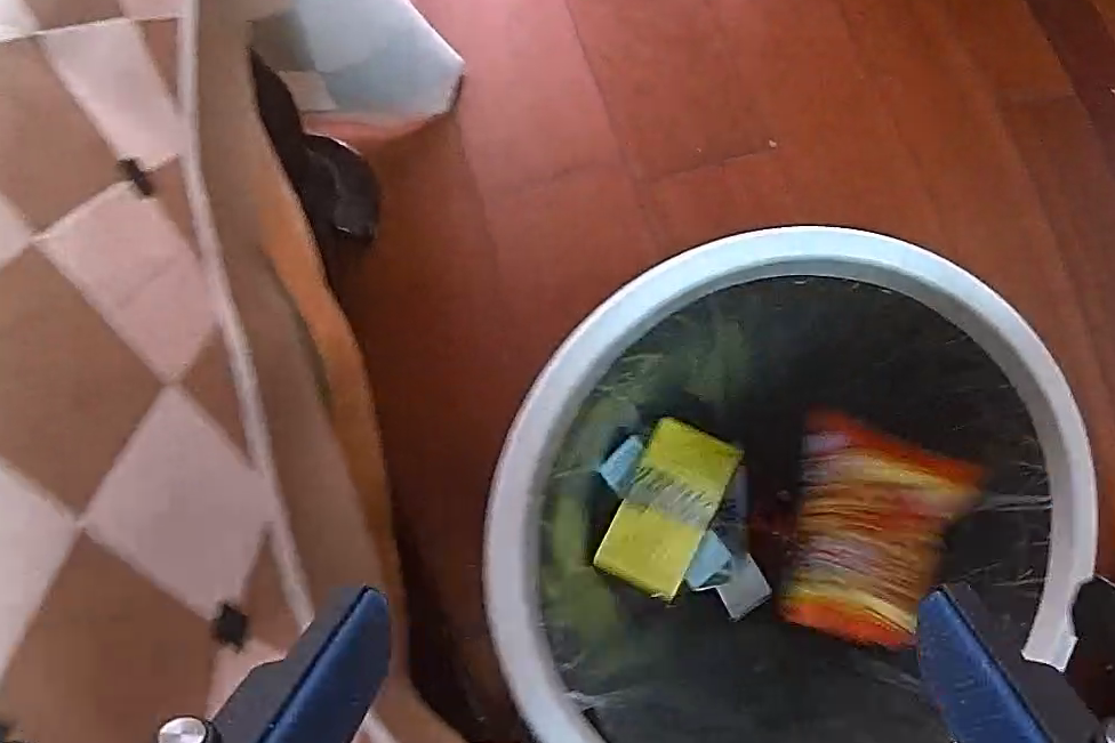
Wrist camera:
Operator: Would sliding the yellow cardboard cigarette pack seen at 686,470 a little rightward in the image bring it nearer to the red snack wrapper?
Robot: Yes.
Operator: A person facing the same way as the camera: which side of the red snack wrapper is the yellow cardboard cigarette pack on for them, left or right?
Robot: Left.
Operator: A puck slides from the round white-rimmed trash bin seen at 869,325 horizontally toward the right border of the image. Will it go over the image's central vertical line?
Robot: No.
